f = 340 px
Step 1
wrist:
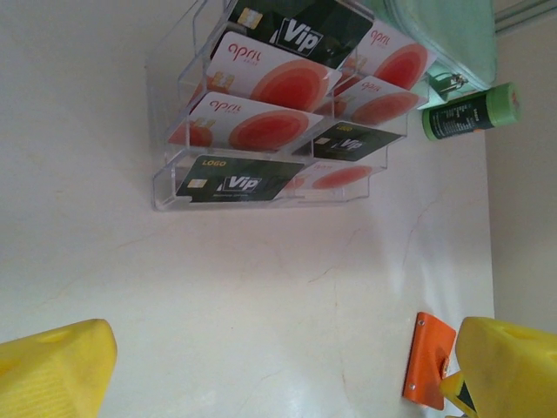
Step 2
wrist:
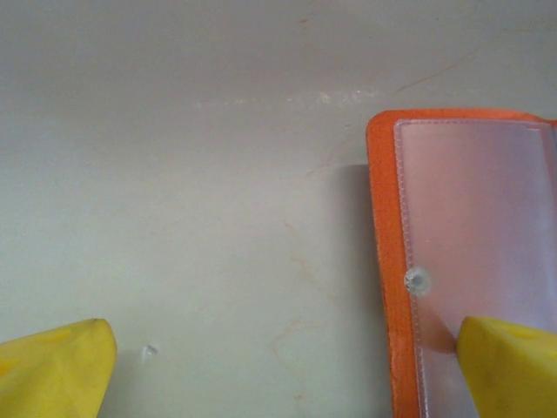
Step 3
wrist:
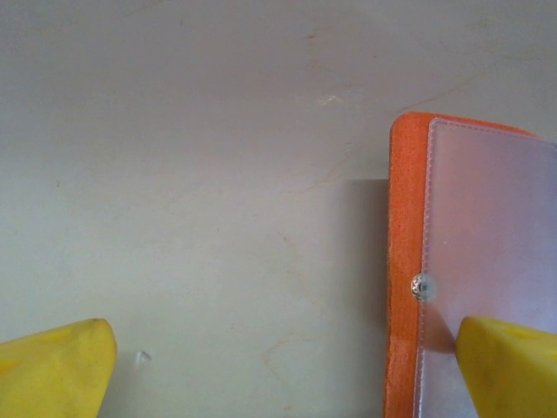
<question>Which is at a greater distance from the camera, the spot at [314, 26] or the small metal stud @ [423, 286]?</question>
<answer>The spot at [314, 26] is further.</answer>
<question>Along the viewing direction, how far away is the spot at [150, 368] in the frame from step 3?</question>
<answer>That's 10.9 cm.</answer>
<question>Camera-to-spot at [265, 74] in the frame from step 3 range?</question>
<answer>12.7 cm or so.</answer>
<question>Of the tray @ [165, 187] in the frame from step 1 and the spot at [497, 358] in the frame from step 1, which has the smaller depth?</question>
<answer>That would be the spot at [497, 358] in the frame from step 1.</answer>
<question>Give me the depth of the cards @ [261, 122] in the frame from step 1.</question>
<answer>Somewhere near 21.0 cm.</answer>
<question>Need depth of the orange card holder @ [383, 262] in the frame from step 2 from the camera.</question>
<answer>9.7 cm.</answer>
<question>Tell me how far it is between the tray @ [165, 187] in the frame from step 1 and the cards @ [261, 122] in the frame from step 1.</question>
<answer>My estimate is 7.8 cm.</answer>
